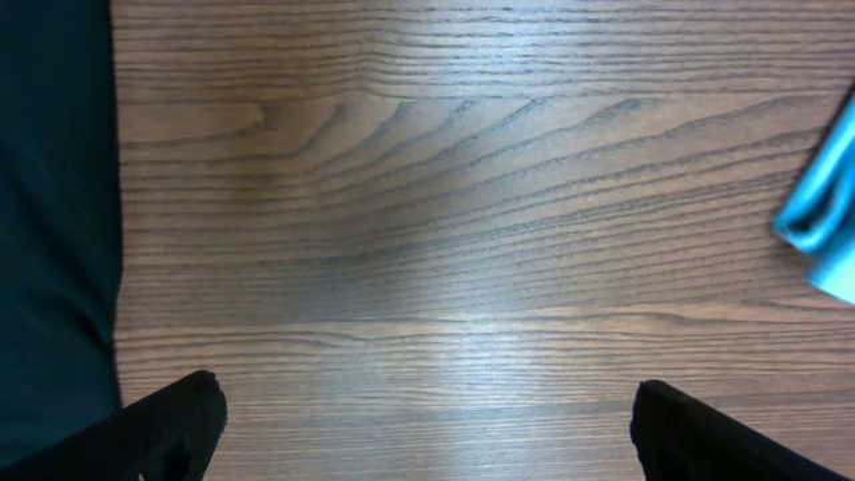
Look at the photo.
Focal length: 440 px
**Question:** How much more must the gripper move forward for its fingers to be level with the blue cloth near [815, 222]?
[1] 0.254 m
[2] 0.153 m
**Answer:** [2]

**Question:** gripper to the blue cloth near [815, 222]: go left or go right?
[1] right
[2] left
**Answer:** [1]

